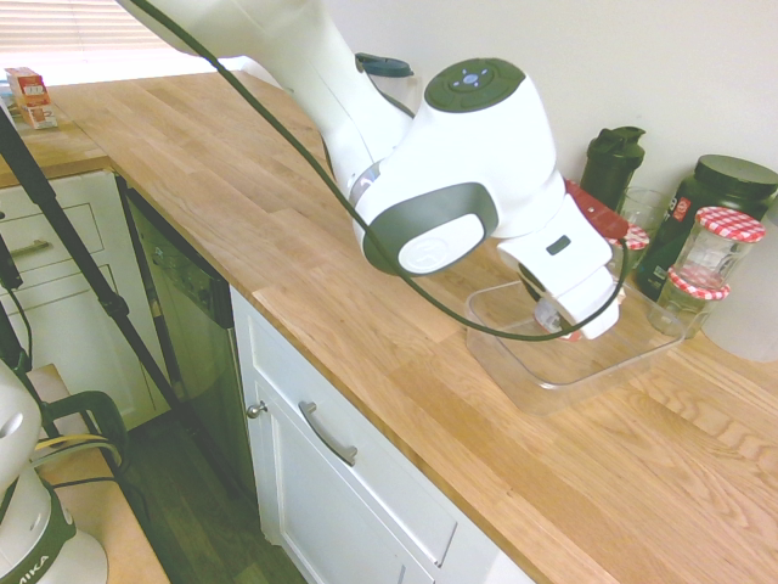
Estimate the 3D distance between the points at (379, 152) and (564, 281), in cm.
18.7
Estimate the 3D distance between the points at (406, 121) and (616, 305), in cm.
24.9
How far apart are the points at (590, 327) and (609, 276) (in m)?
0.051
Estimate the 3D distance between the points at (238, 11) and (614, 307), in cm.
37.0
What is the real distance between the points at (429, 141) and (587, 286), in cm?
18.9
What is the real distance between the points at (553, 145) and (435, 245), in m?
0.116
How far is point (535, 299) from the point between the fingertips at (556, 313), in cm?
3.0
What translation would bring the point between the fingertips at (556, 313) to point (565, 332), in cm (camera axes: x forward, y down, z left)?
-3.1, 2.2, -0.1
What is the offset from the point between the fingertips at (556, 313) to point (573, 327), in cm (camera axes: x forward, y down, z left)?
-3.6, 1.5, -0.7
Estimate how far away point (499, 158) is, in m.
0.342
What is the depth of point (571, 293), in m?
0.416
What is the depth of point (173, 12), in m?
0.233
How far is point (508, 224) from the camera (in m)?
0.401
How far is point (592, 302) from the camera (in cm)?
41.7
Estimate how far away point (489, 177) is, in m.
0.354
